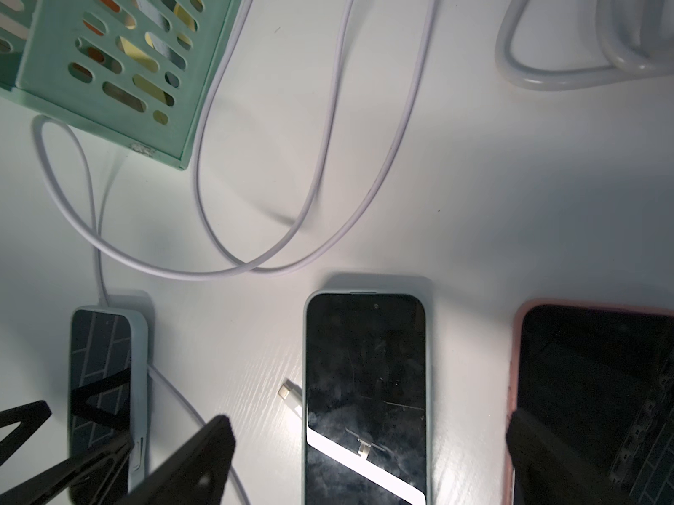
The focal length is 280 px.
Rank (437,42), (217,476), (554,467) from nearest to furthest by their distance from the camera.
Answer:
(554,467)
(217,476)
(437,42)

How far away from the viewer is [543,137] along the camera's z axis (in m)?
0.143

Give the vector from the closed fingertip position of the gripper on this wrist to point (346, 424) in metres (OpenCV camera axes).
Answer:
(-0.003, 0.040, 0.070)

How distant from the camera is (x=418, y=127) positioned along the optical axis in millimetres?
168

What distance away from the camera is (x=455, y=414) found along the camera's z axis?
0.489 feet

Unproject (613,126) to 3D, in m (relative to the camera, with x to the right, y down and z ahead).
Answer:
(0.139, -0.059, 0.132)

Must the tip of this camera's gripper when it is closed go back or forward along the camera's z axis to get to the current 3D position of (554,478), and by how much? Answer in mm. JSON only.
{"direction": "back", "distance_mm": 29}

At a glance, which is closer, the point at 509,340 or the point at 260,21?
the point at 509,340

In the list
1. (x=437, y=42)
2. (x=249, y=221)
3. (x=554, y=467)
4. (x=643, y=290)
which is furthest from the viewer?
(x=249, y=221)

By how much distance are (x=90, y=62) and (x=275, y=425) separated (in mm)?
218

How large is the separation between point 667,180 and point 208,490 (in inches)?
8.65

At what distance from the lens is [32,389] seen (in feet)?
0.919

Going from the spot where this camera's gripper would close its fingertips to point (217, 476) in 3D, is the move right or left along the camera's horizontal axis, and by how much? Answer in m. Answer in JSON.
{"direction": "left", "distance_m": 0.044}

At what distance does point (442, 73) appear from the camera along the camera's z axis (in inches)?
6.51

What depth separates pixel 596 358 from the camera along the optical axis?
0.401 ft

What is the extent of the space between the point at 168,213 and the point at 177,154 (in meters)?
0.044

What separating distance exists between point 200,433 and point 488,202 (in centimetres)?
15.9

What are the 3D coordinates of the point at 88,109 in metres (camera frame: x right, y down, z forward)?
(-0.133, -0.072, 0.169)

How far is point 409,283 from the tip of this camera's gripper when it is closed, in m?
0.086

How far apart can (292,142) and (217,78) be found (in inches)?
3.17

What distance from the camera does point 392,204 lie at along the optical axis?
0.559ft

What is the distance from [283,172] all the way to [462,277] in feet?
0.434

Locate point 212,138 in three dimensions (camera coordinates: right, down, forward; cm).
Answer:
(-9.2, -7.9, 22.4)

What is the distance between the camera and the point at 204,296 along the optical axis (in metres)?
0.216

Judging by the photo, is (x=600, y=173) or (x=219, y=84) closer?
(x=600, y=173)

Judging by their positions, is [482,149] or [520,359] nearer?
[520,359]

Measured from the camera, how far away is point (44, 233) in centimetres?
28.8
